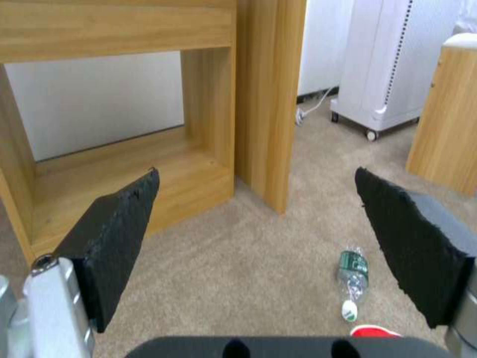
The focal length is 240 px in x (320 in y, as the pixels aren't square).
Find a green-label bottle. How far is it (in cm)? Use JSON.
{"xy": [353, 276], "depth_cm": 56.3}
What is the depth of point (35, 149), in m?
0.902
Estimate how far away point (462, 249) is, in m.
0.072
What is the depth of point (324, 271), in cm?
62.8
